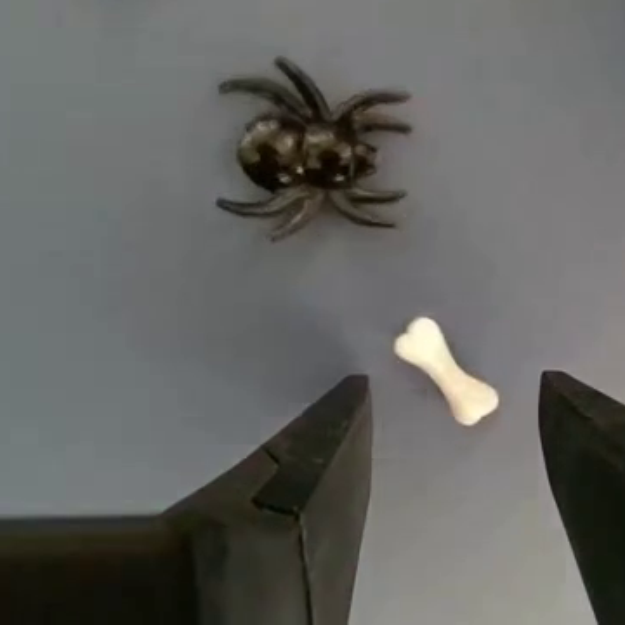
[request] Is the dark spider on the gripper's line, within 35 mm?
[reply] No.
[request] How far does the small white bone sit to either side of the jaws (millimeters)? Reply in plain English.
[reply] Around 5 mm to the left.
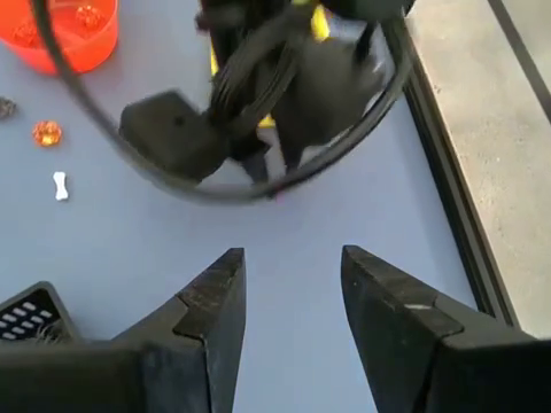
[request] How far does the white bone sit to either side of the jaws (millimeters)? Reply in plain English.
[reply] Around 183 mm to the left.
